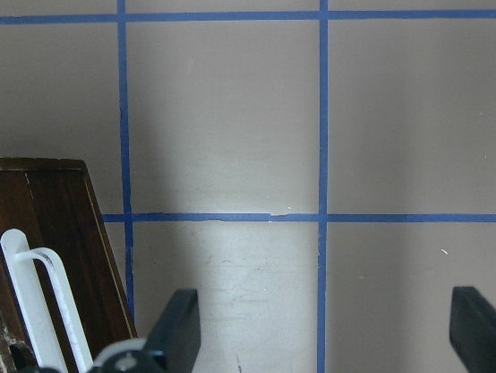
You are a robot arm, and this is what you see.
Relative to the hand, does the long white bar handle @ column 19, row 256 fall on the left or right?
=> Left.
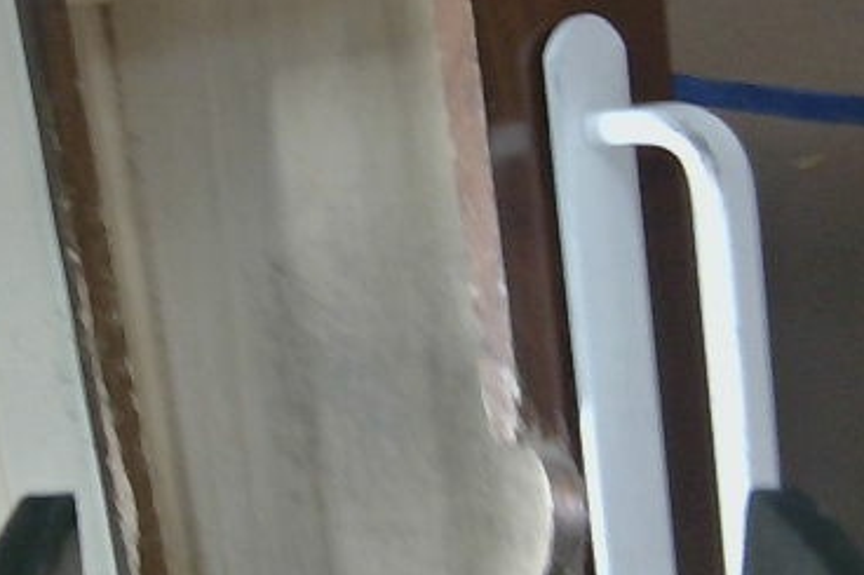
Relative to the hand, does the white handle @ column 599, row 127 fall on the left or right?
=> Right.
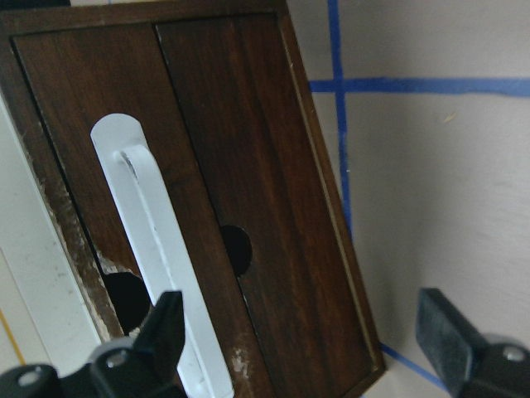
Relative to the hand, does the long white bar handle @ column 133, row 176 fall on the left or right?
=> Left.
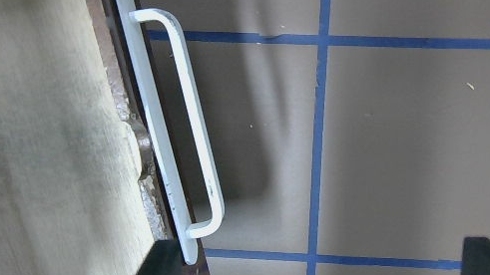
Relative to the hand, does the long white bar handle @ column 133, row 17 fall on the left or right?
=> Left.
